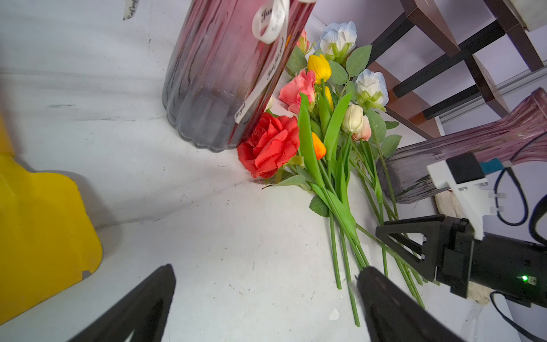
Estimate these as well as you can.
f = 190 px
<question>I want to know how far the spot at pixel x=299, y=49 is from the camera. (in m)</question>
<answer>Around 0.335 m.</answer>
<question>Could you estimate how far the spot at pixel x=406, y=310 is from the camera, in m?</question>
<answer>0.070 m, roughly.</answer>
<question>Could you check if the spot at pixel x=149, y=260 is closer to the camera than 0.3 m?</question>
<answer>yes</answer>
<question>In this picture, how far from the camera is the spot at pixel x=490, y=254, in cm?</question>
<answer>Around 20.4 cm.</answer>
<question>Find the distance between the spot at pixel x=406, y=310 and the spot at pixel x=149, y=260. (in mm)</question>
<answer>About 181 mm, straight-line.</answer>
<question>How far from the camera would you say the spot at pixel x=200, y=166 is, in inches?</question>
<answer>Roughly 8.4 in from the viewpoint.</answer>
